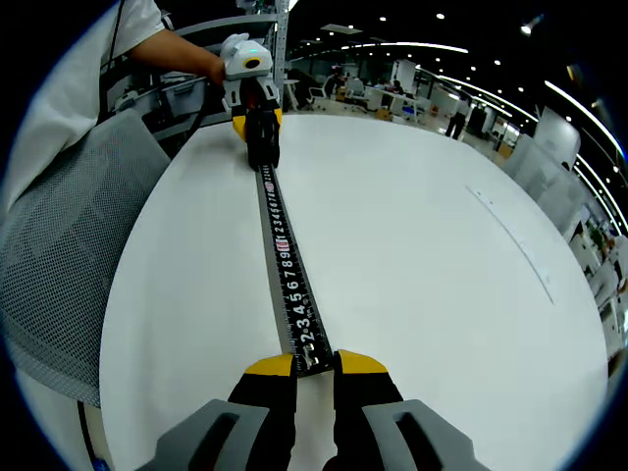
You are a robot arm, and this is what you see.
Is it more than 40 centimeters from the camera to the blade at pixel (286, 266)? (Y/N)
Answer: N
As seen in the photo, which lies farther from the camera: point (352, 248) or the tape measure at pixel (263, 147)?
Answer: The tape measure at pixel (263, 147) sits farther back.
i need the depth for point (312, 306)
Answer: Depth: 14.4 centimeters.
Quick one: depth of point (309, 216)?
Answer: 21.9 centimeters, roughly.
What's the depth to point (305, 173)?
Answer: Maybe 29.1 centimeters.
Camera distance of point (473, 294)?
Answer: 16.4 centimeters, roughly.
